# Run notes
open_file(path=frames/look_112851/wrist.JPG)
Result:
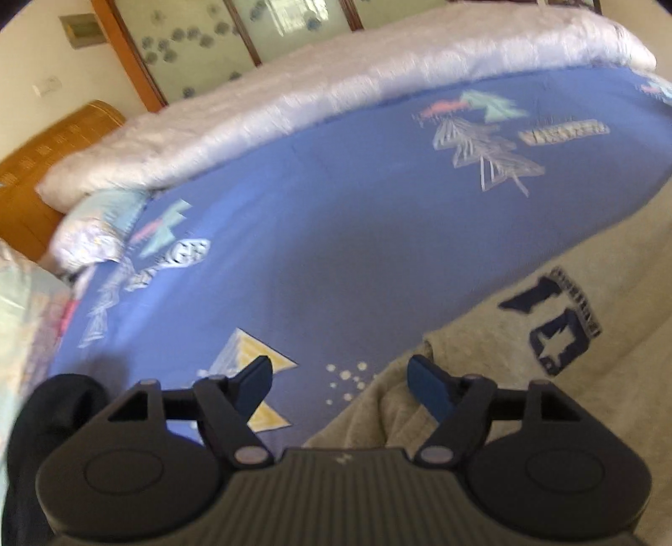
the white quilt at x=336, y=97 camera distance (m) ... 0.504
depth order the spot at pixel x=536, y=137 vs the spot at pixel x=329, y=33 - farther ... spot at pixel x=329, y=33
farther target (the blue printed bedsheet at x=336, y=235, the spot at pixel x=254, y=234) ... spot at pixel x=254, y=234
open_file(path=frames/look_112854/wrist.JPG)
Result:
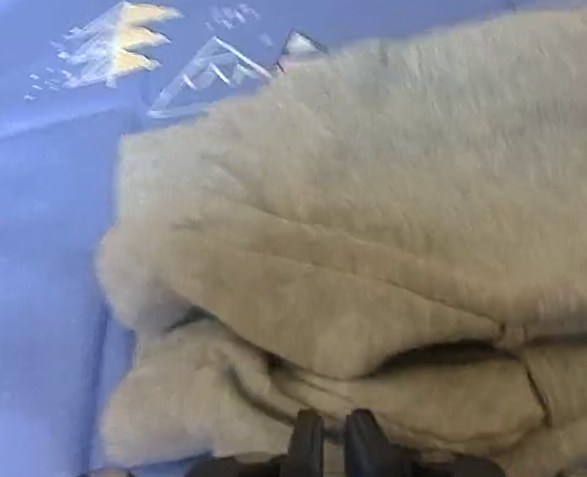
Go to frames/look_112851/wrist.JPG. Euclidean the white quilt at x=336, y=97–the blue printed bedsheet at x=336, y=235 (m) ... 0.373
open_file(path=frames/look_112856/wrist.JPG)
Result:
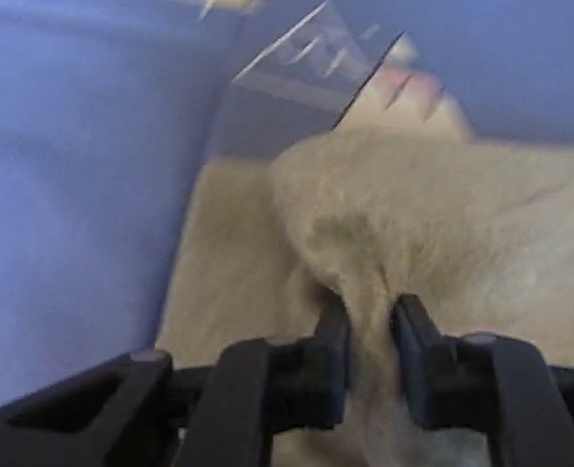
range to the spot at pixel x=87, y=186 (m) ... 0.256
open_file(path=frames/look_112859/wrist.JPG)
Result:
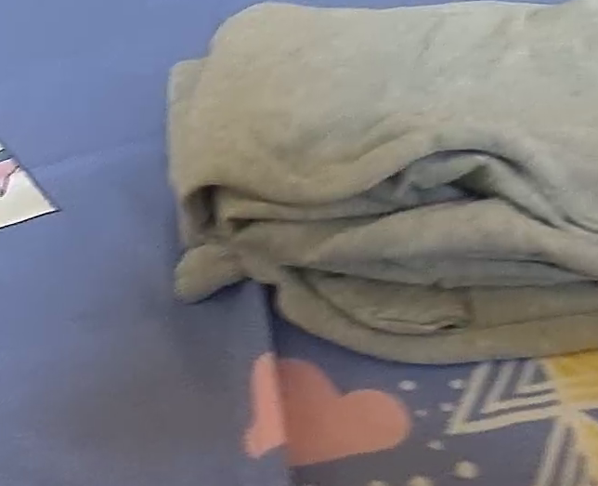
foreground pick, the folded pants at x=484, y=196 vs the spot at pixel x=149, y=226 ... folded pants at x=484, y=196
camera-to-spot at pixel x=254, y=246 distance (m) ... 0.220
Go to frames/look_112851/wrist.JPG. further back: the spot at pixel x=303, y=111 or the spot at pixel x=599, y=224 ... spot at pixel x=303, y=111
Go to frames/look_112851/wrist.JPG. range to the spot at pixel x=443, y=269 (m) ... 0.225
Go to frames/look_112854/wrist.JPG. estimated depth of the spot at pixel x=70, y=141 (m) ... 0.362
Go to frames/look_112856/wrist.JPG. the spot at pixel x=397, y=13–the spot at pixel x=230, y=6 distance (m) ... 0.111
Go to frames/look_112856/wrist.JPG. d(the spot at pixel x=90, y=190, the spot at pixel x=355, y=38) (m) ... 0.188
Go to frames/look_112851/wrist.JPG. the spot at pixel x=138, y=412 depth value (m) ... 0.075
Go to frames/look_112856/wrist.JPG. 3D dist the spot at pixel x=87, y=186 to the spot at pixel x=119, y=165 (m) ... 0.018
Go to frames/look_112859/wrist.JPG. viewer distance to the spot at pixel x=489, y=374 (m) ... 0.234
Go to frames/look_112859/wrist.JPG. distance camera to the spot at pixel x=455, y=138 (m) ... 0.219
